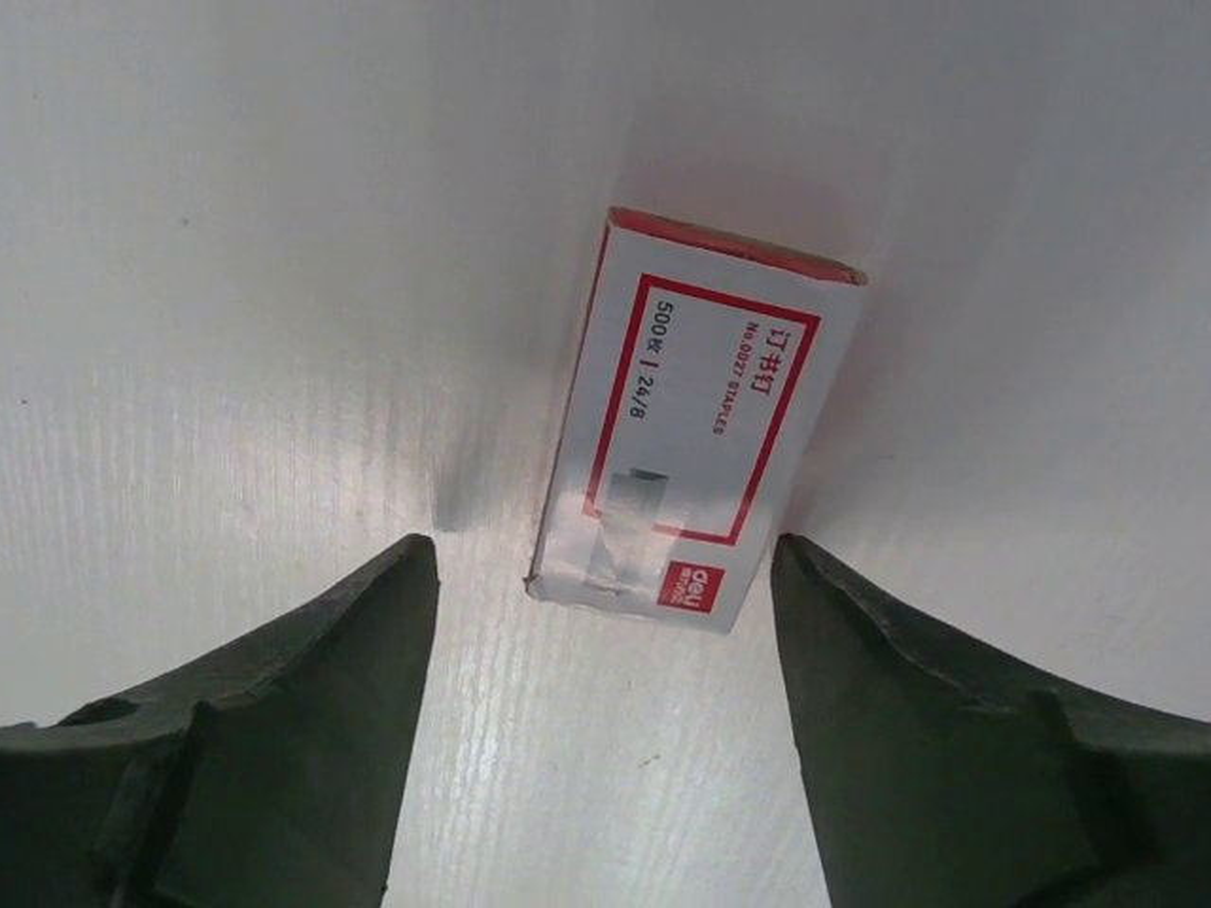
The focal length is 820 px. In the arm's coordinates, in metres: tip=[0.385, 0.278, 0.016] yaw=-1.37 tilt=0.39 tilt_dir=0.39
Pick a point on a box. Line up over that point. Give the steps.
Box: pixel (693, 445)
Where the gripper would land: (602, 548)
Gap right in the picture ≈ 0.015 m
Gap up in the picture ≈ 0.024 m
Picture right, in the arm's axes = (cos(yaw), sin(yaw)) = (cos(-1.37), sin(-1.37)) = (0.199, -0.980)
Picture up, in the arm's axes = (-sin(yaw), cos(yaw)) = (0.980, 0.199)
Move = gap right · picture right + gap up · picture up = 0.015 · (0.199, -0.980) + 0.024 · (0.980, 0.199) = (0.027, -0.010) m
Target = tip + move = (0.385, 0.278) + (0.027, -0.010) = (0.412, 0.268) m
Length of the move = √(0.027² + (-0.010)²) = 0.029 m
Lined up already (within 0.02 m)? 0.029 ≥ 0.02, so no
